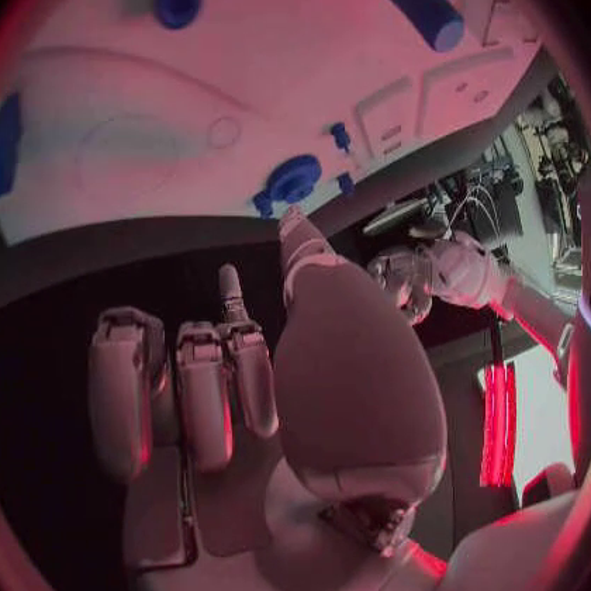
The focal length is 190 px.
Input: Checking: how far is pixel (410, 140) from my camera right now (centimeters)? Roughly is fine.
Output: 19 cm
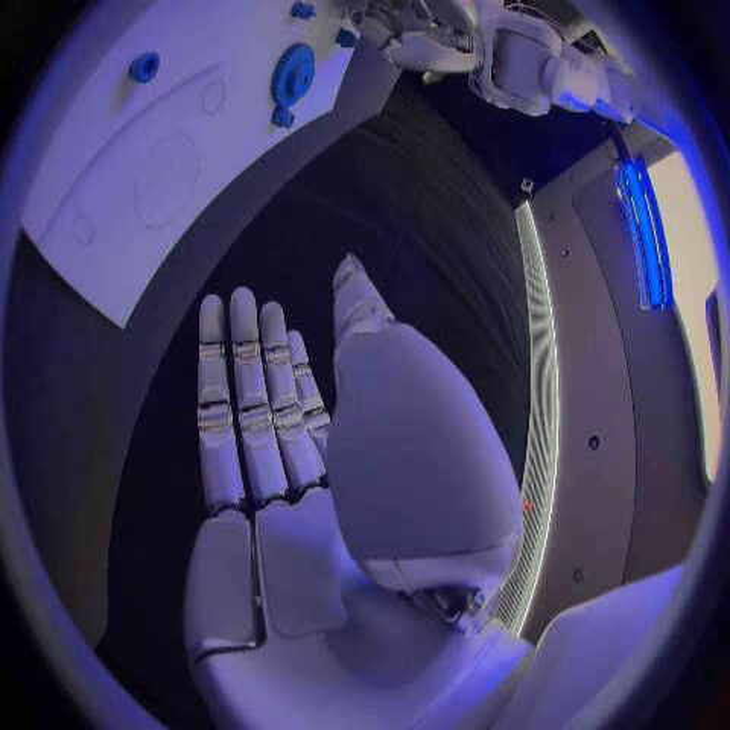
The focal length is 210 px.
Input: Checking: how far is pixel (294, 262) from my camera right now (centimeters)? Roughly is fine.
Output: 64 cm
